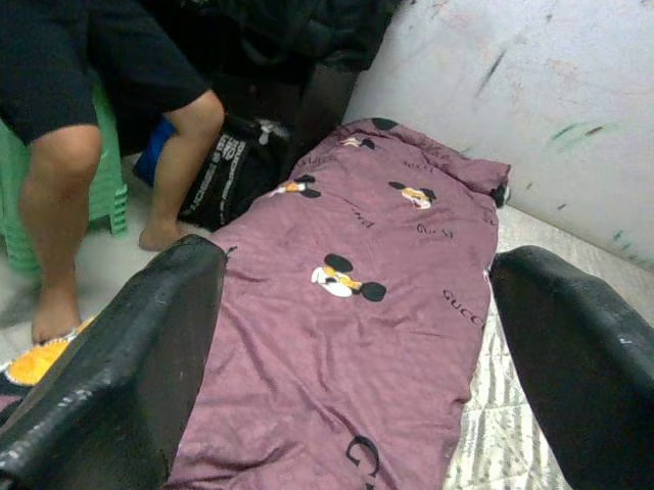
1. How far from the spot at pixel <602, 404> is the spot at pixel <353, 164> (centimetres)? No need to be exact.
~109 cm
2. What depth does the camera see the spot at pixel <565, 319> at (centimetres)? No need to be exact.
~7 cm
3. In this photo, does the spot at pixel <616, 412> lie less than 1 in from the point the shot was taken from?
Nope
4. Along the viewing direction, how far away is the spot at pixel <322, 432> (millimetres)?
~452 mm
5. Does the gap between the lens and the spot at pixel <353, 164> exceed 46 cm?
Yep
